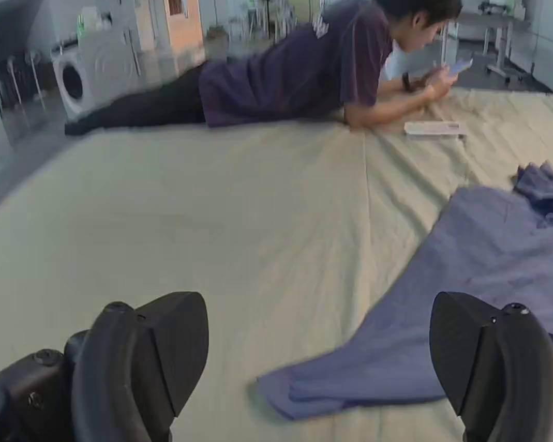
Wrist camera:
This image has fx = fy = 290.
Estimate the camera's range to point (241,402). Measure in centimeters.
Somewhere near 25.3 centimeters.

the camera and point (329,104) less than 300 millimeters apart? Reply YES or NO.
NO.

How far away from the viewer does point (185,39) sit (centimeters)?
611.0 centimeters, roughly.

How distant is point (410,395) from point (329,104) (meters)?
Somewhere around 0.646 meters.

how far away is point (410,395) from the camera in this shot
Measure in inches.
The camera is 8.9 inches from point (410,395).

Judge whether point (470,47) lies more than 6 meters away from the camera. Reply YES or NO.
NO.

